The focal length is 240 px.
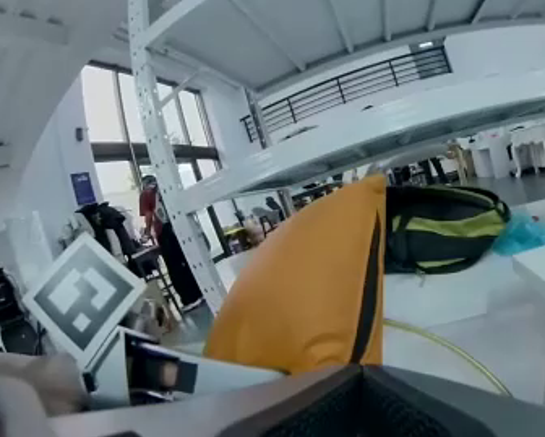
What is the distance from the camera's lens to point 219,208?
5953 millimetres

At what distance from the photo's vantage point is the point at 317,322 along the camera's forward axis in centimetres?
16.3

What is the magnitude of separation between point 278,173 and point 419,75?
6.264 m

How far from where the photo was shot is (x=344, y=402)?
0.259 ft

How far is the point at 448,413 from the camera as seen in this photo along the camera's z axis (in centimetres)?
4.4

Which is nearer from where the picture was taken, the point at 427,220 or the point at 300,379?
the point at 300,379

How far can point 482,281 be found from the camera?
349mm

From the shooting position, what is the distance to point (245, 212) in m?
5.868

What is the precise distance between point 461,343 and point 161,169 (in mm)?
726

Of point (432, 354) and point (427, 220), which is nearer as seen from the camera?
point (432, 354)

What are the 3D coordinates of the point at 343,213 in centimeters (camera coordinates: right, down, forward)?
(5.8, -0.5, 20.3)

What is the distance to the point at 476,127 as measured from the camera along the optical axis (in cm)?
69.2

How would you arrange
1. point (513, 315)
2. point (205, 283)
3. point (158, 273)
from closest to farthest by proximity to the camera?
point (513, 315) → point (205, 283) → point (158, 273)

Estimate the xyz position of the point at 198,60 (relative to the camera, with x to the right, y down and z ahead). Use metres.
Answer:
(-0.251, -0.473, 0.736)

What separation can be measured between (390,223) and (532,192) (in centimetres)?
268.3

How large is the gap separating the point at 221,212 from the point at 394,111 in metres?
5.783

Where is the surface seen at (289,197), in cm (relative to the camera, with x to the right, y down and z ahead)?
(7.1, -9.2, 108.7)

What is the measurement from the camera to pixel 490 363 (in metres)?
0.273

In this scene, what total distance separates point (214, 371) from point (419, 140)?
0.958 meters

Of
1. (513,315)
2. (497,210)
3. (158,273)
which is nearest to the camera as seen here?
(513,315)

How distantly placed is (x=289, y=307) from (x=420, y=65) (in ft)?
21.723

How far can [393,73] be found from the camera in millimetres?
4955

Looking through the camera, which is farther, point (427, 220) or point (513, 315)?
point (427, 220)
